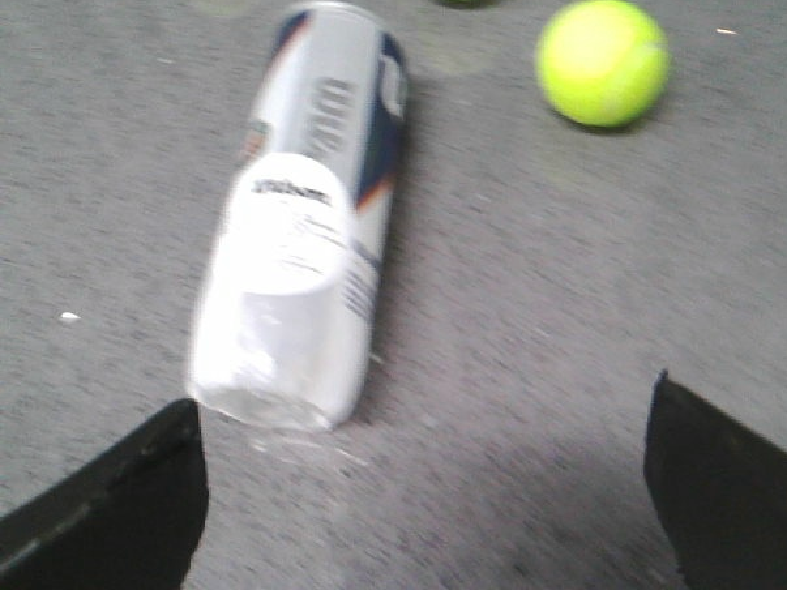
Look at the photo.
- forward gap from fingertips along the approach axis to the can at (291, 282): 14.6cm
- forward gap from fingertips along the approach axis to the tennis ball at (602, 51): 25.4cm
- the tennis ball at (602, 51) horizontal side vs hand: Right
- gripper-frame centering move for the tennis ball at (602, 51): 9.3cm right, then 5.5cm up
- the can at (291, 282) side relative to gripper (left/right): Left
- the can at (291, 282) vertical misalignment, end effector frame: 3.0cm down
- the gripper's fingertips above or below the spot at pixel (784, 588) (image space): Above
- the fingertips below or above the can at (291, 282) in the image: Below
